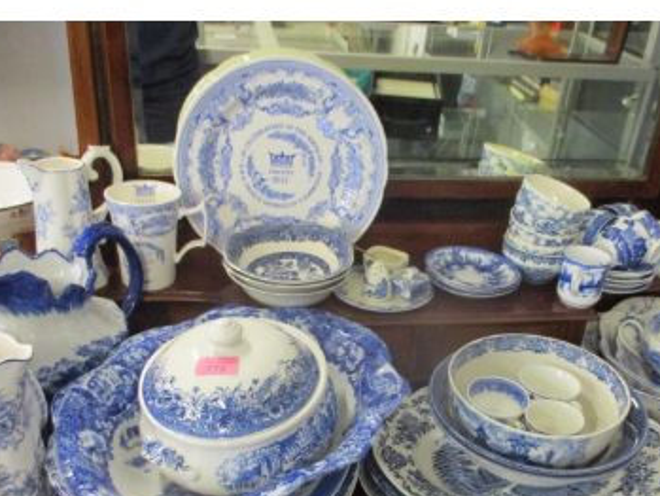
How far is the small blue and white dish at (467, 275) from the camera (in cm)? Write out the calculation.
Opposite edges: (424, 263), (522, 278)
Physical size ≈ 12.0 cm
Size in the image = √((522 - 424)² + (278 - 263)²) = 99 px
Focal length ≈ 710 px
Distance = focal length · physical size / size in the image = 710 · 12.0 / 99 = 86.1 cm
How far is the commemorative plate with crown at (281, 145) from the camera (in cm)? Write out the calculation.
Opposite edges: (173, 147), (387, 145)
Physical size ≈ 23.9 cm
Size in the image = √((387 - 173)² + (147 - 145)²) = 214 px
Distance = focal length · physical size / size in the image = 710 · 23.9 / 214 = 79.3 cm
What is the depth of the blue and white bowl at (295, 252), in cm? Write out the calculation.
Opposite edges: (223, 252), (353, 252)
Physical size ≈ 14.8 cm
Size in the image = 353 - 223 = 130 px
Distance = focal length · physical size / size in the image = 710 · 14.8 / 130 = 80.8 cm
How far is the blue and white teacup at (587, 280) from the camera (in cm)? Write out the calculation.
Opposite edges: (592, 246), (573, 308)
Physical size ≈ 7.4 cm
Size in the image = √((592 - 573)² + (308 - 246)²) = 65 px
Distance = focal length · physical size / size in the image = 710 · 7.4 / 65 = 80.8 cm
